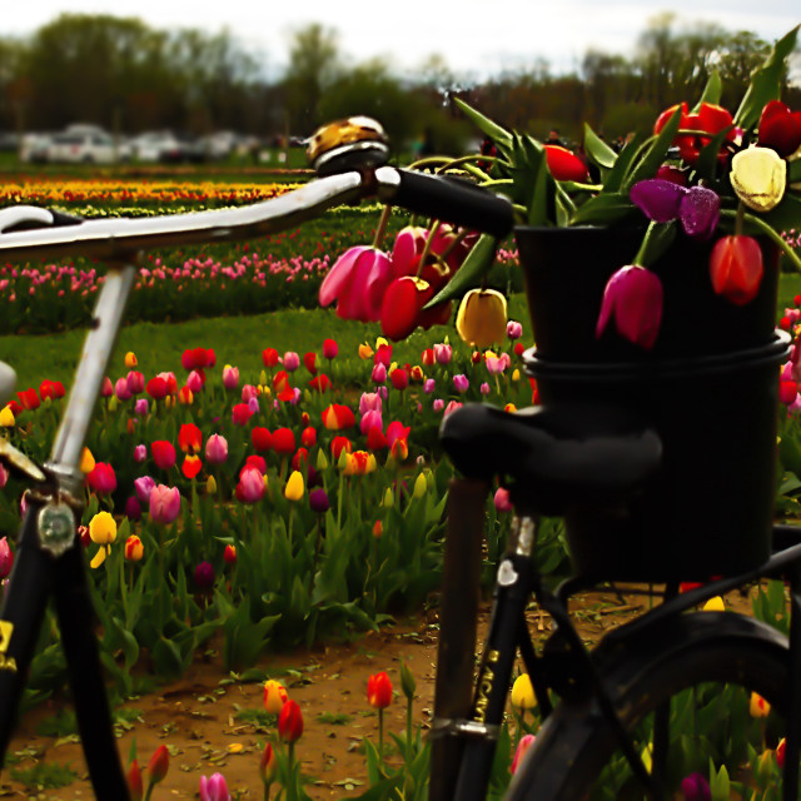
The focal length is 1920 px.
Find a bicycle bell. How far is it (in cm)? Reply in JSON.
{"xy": [348, 145], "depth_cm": 169.0}
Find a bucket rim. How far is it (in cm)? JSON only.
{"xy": [663, 364], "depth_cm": 190.6}
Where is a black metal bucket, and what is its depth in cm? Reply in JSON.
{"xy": [685, 289], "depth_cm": 191.9}
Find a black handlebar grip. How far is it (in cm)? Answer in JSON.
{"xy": [454, 202], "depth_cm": 173.3}
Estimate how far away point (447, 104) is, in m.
2.091
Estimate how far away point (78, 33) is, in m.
2.350
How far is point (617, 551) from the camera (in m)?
1.947
